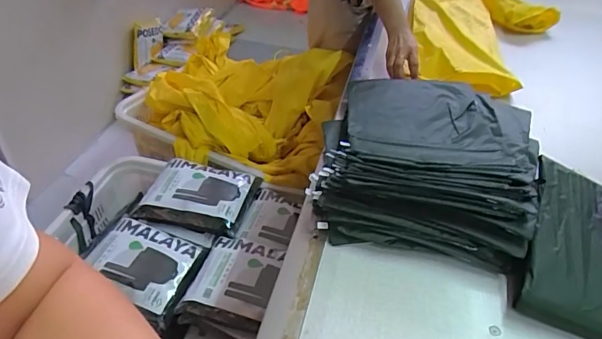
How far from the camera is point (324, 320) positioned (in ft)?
1.789

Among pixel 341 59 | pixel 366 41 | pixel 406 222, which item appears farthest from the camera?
pixel 341 59

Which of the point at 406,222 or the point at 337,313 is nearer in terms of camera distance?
the point at 337,313

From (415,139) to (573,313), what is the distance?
0.366 metres

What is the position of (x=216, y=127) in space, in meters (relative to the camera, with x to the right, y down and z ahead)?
(-0.275, -0.137, 1.409)

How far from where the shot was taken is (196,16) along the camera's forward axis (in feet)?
7.722

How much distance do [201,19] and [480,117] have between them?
183.4cm

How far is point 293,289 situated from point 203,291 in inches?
19.25

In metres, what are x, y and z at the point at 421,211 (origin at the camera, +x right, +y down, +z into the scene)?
(0.173, 0.060, 0.624)

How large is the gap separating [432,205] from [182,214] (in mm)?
756

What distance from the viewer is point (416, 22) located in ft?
4.138

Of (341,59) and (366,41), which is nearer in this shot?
(366,41)

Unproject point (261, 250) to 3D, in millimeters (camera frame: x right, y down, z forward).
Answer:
(-100, 205, 1095)

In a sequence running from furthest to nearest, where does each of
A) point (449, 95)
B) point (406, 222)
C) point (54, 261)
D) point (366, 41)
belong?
point (366, 41), point (449, 95), point (406, 222), point (54, 261)

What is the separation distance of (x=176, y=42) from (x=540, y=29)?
1.724 metres

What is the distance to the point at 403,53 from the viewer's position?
3.296 ft

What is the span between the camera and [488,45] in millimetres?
1210

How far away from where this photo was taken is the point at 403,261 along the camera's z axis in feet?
2.029

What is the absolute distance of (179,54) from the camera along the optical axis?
2155mm

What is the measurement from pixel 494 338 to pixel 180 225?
2.800ft

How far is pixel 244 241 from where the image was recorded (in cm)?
112.8

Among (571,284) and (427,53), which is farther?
(427,53)

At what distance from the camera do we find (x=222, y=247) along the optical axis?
1.107 metres
